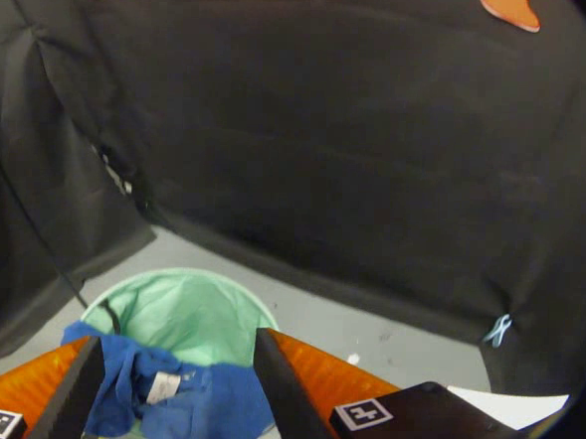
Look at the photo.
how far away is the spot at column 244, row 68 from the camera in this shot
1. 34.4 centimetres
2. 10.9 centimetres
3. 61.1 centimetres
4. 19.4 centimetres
3. 61.1 centimetres
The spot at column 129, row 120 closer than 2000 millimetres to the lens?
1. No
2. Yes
2. Yes
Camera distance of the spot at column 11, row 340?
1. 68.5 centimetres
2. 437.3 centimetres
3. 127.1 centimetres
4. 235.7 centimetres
1. 68.5 centimetres
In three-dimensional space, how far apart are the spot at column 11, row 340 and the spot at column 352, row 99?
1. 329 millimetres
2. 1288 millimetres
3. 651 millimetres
2. 1288 millimetres
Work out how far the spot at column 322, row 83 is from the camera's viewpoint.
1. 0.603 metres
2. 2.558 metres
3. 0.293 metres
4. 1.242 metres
1. 0.603 metres
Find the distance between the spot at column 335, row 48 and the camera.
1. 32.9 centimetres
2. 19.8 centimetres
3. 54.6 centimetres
3. 54.6 centimetres
